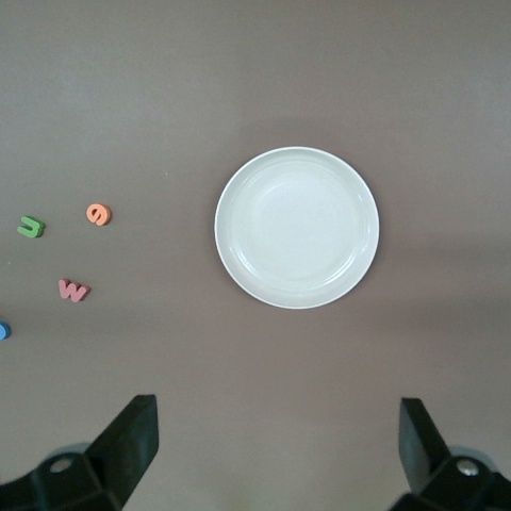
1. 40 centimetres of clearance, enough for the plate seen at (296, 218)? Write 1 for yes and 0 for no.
1
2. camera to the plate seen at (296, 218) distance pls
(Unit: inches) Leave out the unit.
20.3
